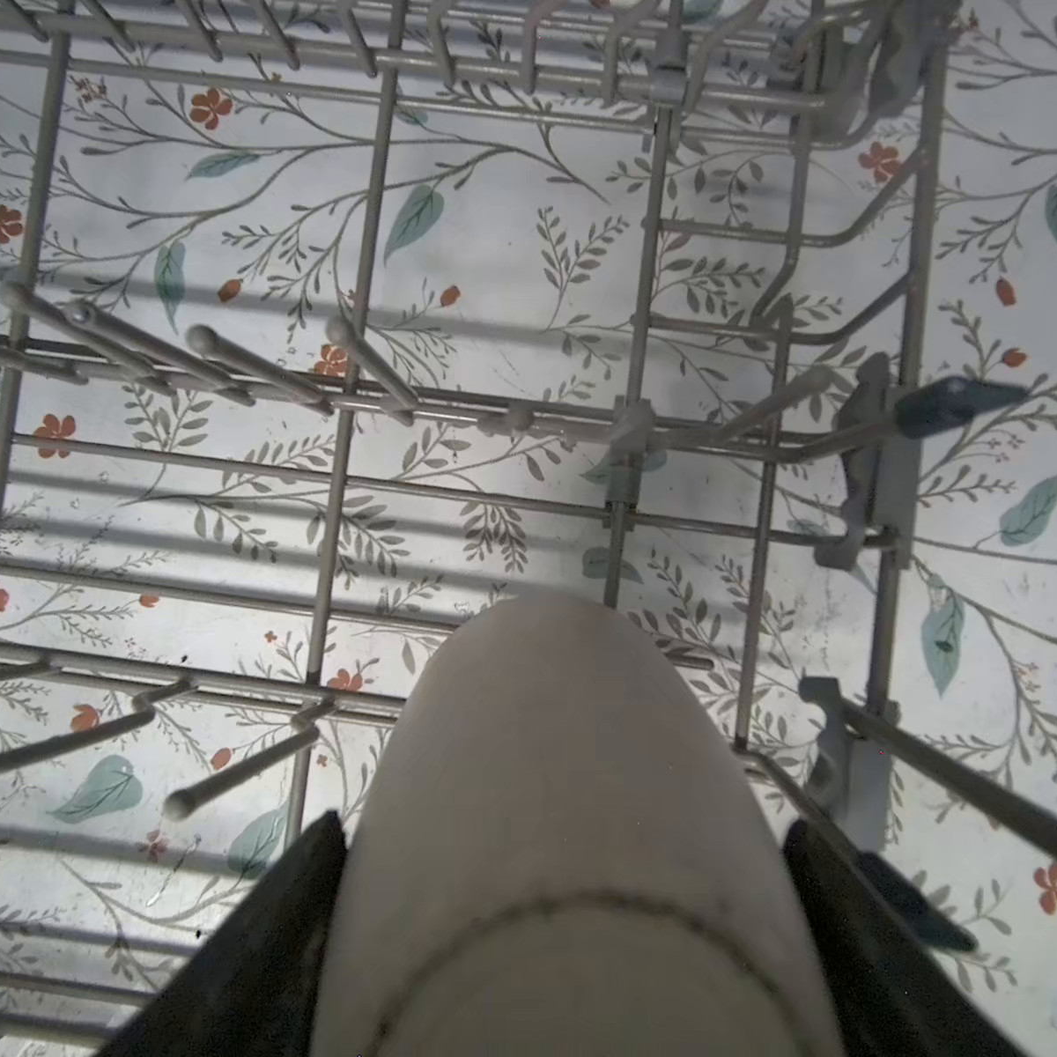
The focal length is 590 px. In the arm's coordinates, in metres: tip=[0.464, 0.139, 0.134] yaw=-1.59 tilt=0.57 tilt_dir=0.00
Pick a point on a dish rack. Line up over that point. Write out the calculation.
Dish rack: pixel (838, 56)
Where the gripper would land: (563, 698)
Gap right in the picture ≈ 0.086 m
Gap up in the picture ≈ 0.193 m
Picture right, in the arm's axes = (cos(yaw), sin(yaw)) = (cos(-1.59), sin(-1.59)) = (-0.019, -1.000)
Picture up, in the arm's axes = (-sin(yaw), cos(yaw)) = (1.000, -0.019)
Move = gap right · picture right + gap up · picture up = 0.086 · (-0.019, -1.000) + 0.193 · (1.000, -0.019) = (0.191, -0.090) m
New position = tip + move = (0.464, 0.139) + (0.191, -0.090) = (0.655, 0.049) m
Distance to move = √(0.191² + (-0.090)²) = 0.211 m
Already lined up (within 0.02 m)? 0.211 ≥ 0.02, so no
